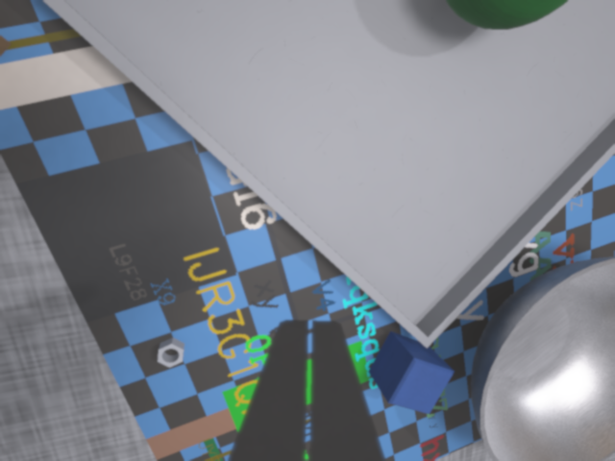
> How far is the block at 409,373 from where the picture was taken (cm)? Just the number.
20.3
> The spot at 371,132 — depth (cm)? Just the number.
19.0
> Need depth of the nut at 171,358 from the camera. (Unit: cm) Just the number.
19.7
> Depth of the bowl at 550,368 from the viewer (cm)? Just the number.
27.4
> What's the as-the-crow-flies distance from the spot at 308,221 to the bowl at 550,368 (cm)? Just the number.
23.5
